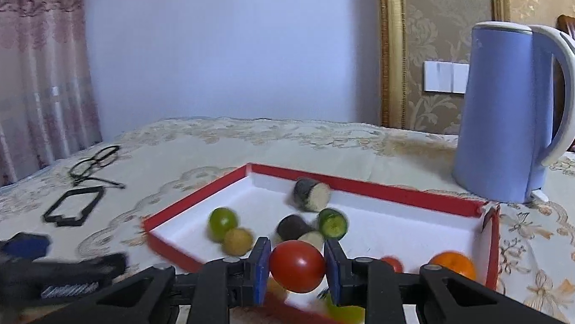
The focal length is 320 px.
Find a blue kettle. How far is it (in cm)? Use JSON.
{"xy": [505, 152], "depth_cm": 33.7}
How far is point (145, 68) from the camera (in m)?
1.118
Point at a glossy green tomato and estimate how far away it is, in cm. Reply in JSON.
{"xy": [224, 220], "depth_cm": 31.2}
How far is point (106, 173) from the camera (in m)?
0.534
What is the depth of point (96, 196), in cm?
42.8
